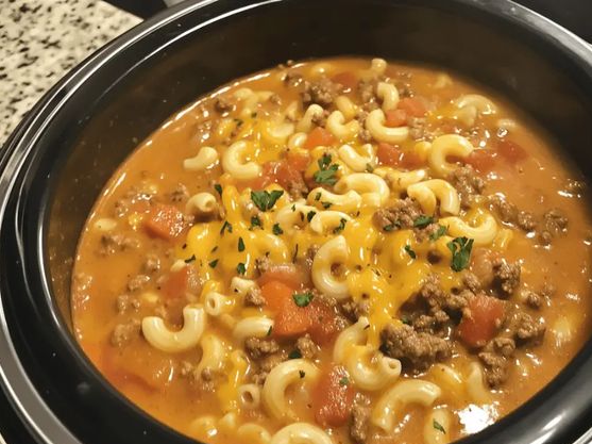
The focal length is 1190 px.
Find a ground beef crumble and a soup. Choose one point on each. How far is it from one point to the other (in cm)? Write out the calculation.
Ground beef crumble: at (415, 346), depth ≈ 44.3 cm
Soup: at (340, 262), depth ≈ 47.3 cm
Offset in the image plane ≈ 4.2 cm
Depth offset = 47.3 - 44.3 = 3.0 cm
Total distance = √(offset in the image plane² + depth offset²) = √(4.2² + 3.0²) = 5.2 cm
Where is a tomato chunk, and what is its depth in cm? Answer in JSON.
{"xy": [333, 397], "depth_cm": 44.3}
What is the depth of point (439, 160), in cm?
51.8
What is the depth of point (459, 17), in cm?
52.6
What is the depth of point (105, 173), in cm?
51.6
